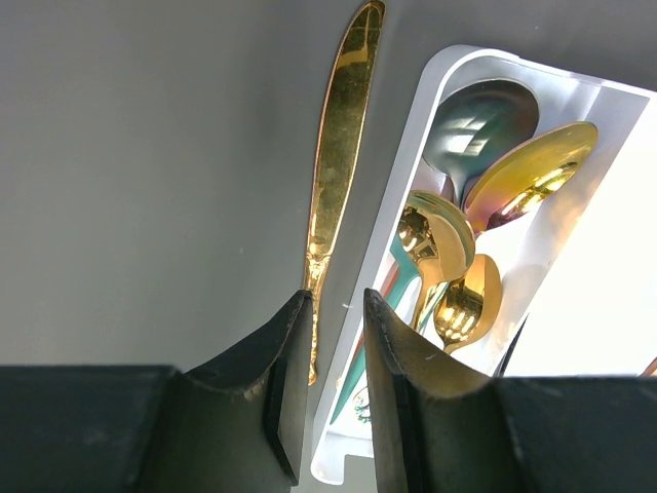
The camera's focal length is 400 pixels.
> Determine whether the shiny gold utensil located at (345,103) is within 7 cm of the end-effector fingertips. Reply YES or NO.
NO
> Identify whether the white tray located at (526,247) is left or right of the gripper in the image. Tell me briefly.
Right for the white tray.
